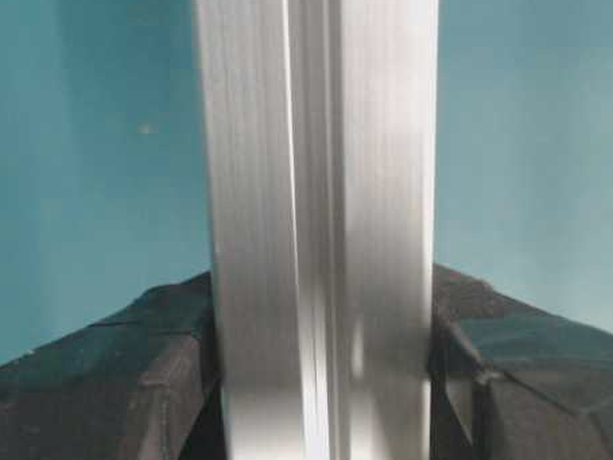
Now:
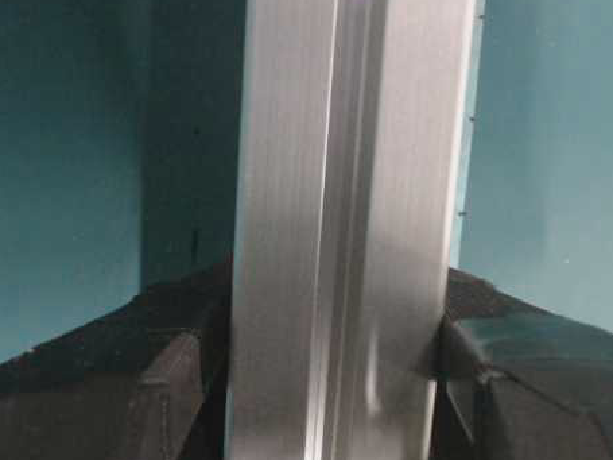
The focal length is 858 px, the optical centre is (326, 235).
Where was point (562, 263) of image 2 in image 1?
[463, 132]
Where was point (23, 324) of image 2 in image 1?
[190, 191]
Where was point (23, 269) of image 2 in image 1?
[188, 163]
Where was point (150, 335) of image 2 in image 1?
on the gripper
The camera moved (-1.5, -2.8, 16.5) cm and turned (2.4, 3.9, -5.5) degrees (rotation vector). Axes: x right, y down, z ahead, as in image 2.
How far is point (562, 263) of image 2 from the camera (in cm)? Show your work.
In image 1: (463, 132)
Lens distortion: small
Without the rotation = (463, 132) rotated by (-2.4, -3.9, 5.5) degrees = (411, 180)
Parallax in x = 411 - 562 = -151 px
Pixels from centre = 411 - 326 = 85 px
Depth = (focal length * move right - pixels from centre * move ahead) / parallax = (858 * (-1.5) - 85 * 16.5) / (-151) = (-1287 - 1402.5) / (-151) = -2689.5 / (-151) = 17.8 cm
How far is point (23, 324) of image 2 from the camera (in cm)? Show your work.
In image 1: (190, 191)
Lens distortion: small
Without the rotation = (190, 191) rotated by (-2.4, -3.9, 5.5) degrees = (133, 211)
Parallax in y = 211 - 324 = -113 px
Pixels from centre = 211 - 235 = -24 px
Depth = (focal length * move down - pixels from centre * move ahead) / parallax = (858 * (-2.8) - (-24) * 16.5) / (-113) = (-2402.4 - (-396)) / (-113) = -2006.4 / (-113) = 17.8 cm
